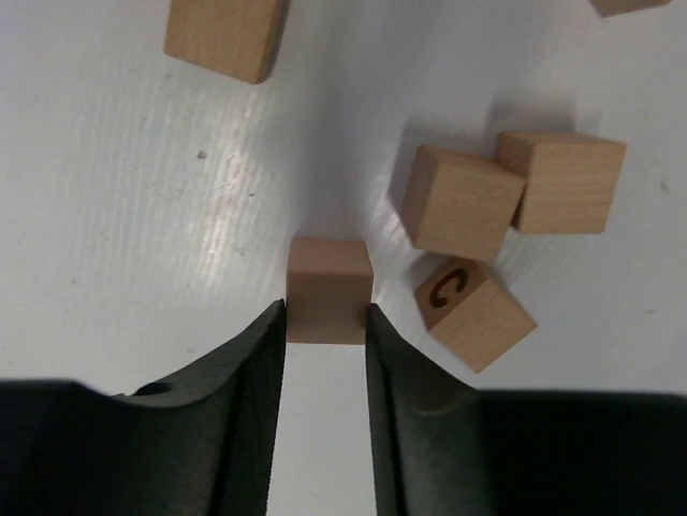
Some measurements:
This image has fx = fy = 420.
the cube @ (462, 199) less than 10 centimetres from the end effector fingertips yes
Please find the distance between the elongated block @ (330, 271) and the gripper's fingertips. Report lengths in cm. It's 1.6 centimetres.
